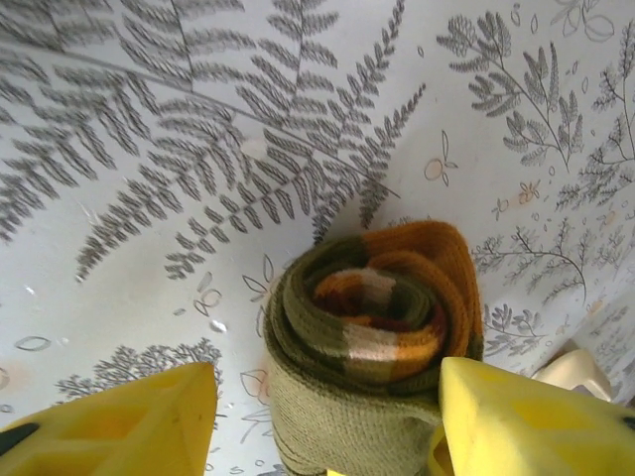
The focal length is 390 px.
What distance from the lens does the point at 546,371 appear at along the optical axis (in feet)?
0.937

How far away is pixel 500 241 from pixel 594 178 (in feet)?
0.225

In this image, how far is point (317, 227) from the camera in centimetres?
12.5

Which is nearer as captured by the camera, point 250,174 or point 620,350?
point 250,174

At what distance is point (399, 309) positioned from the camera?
0.111 meters

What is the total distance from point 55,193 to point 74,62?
0.028m

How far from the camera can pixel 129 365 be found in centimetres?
11.4

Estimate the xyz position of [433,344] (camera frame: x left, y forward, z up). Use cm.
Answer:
(-2.9, 9.8, -2.7)

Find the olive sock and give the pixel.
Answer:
(372,327)

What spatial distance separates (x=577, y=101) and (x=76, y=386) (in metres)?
0.211

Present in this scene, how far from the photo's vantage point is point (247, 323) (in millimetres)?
129

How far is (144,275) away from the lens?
10.4 cm

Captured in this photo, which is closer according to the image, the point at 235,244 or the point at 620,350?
the point at 235,244

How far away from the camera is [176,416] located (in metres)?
0.071

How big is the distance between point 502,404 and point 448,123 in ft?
0.310

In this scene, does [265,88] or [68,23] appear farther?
[265,88]

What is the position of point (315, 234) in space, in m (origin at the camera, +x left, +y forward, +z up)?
(0.002, 0.126, 0.001)

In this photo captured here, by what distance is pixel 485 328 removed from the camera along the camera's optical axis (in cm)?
21.7
